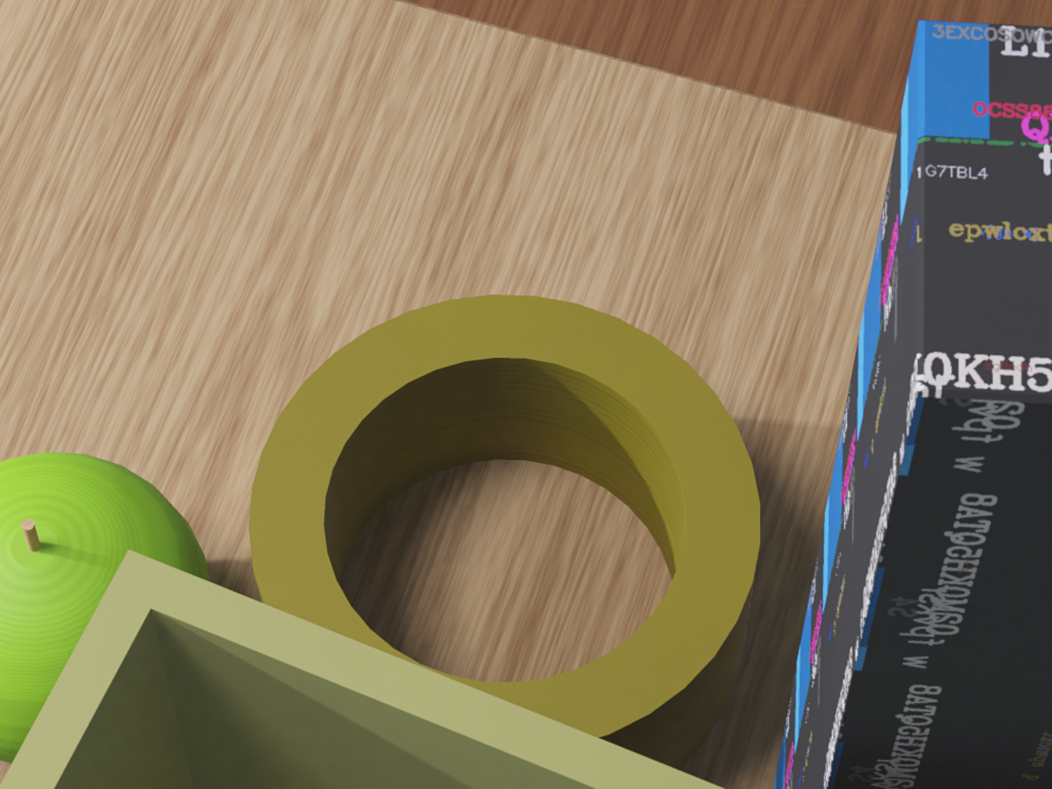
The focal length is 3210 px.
<question>Out of the spot at (105, 774) and the spot at (408, 459), which one is the farther away?</question>
<answer>the spot at (408, 459)</answer>
<question>What's the depth to the spot at (1007, 306)?</question>
<answer>0.421 meters</answer>
<question>The spot at (326, 703) — depth?</question>
<answer>0.532 meters</answer>
<question>distance camera the spot at (665, 373)</question>
<answer>0.689 meters</answer>
<question>Which is farther out, the spot at (944, 343) or the spot at (280, 52)?</question>
<answer>the spot at (280, 52)</answer>
<question>what is distance between the spot at (326, 703) and the spot at (665, 373)</question>
<answer>0.179 meters</answer>
